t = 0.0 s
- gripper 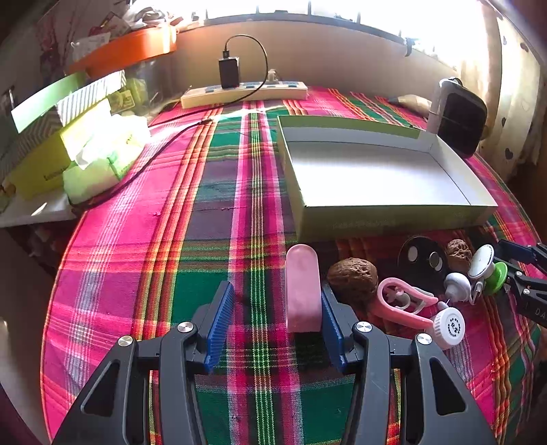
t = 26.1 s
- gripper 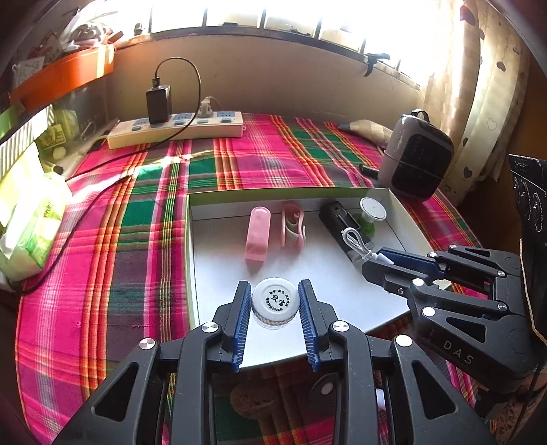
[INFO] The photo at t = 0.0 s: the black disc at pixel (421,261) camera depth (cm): 11.6
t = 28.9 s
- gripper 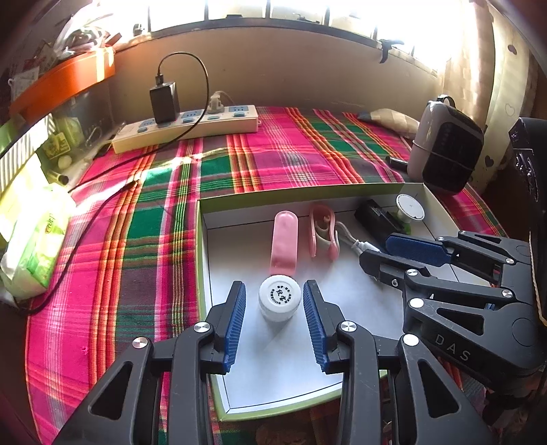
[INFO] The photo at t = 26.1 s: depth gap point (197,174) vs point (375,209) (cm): 4.1
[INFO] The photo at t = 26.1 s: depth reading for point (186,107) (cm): 42.7
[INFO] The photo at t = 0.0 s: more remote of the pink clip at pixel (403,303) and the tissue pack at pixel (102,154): tissue pack
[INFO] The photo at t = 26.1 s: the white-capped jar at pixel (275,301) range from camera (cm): 10.7
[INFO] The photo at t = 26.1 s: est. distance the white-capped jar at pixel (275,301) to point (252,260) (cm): 7.9
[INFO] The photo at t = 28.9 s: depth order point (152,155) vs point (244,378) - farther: point (152,155)
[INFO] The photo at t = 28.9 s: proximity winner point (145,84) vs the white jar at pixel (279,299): white jar at pixel (279,299)
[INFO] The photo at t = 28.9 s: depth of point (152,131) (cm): 26.4
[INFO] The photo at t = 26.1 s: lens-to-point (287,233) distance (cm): 19.7
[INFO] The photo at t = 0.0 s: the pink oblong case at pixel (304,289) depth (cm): 10.3
